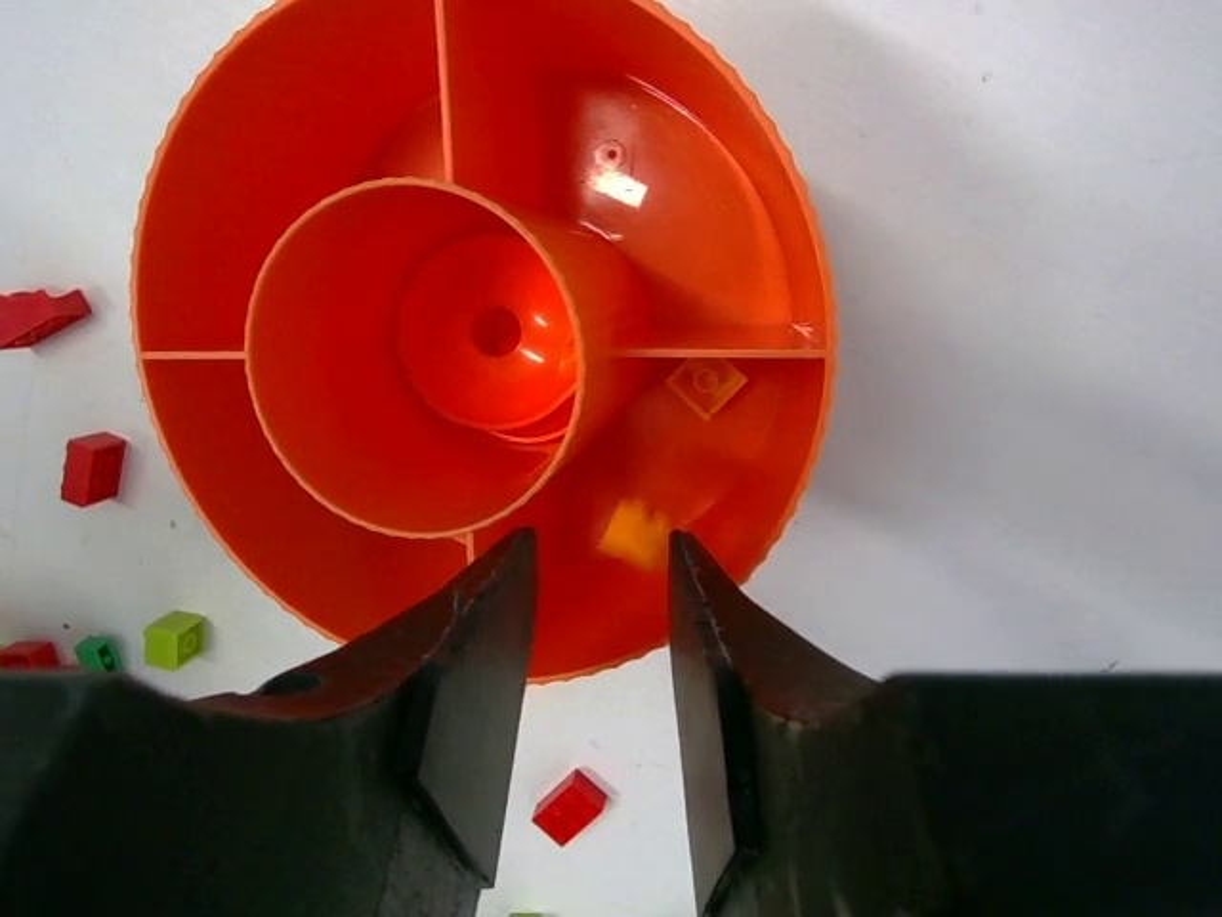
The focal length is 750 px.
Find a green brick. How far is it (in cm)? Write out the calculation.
Pixel: (176, 635)
Endpoints: (176, 612), (176, 669)
Size in pixels = 669 - 612 = 57 px
Physical size ≈ 2.2 cm
Distance = focal length × physical size / size in pixels = 750 × 2.2 / 57 = 28.9 cm
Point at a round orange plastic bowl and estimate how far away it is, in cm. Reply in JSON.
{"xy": [482, 276], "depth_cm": 18.6}
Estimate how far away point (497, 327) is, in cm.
19.4
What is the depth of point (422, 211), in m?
0.14
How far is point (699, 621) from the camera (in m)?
0.10
